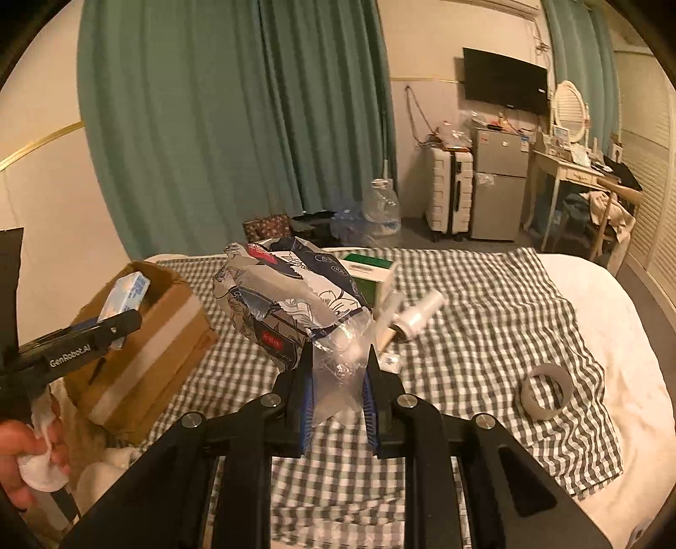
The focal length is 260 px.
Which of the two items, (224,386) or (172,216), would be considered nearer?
(224,386)

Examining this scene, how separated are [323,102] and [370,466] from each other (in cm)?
211.4

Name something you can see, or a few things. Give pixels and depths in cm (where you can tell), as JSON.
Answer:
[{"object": "white roll", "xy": [418, 317], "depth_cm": 37.4}, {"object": "printed blue-and-white bag", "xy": [292, 296], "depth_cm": 12.0}, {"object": "grey tape ring", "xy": [547, 391]}, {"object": "tissue pack", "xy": [127, 296], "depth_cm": 17.1}, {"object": "checked cover", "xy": [486, 338], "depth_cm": 35.2}]

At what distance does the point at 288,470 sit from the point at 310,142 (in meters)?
2.108

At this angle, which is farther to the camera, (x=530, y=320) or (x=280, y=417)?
(x=530, y=320)

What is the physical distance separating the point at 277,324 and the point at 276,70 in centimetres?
218.3

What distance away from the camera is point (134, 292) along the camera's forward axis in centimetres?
18.0

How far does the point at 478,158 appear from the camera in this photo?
1293 millimetres

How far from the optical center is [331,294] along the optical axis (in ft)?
0.401

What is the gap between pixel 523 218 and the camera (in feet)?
5.458

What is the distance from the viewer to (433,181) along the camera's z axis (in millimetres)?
1459

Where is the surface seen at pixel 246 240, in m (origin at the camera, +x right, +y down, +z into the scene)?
(-0.581, -0.277, 1.578)

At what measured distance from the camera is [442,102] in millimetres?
1418

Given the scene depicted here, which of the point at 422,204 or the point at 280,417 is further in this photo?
the point at 422,204

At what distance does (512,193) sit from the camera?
1362 mm

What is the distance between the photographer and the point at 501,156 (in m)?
1.245

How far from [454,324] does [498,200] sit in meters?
1.482

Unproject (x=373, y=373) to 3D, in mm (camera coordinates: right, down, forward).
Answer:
(13, 34, 93)
